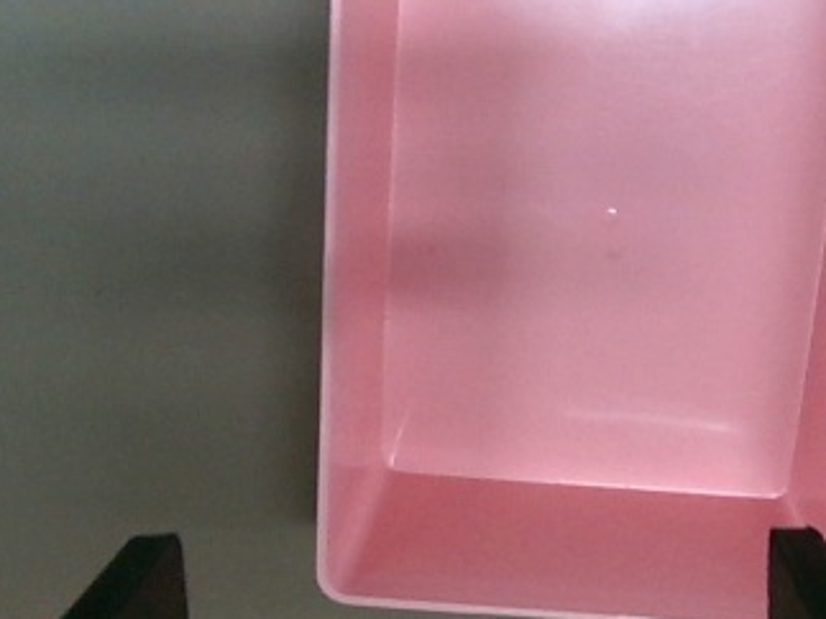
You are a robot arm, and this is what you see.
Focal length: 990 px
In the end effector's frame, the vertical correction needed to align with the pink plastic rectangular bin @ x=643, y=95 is 0.065 m up.
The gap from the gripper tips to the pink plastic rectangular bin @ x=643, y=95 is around 0.340 m.
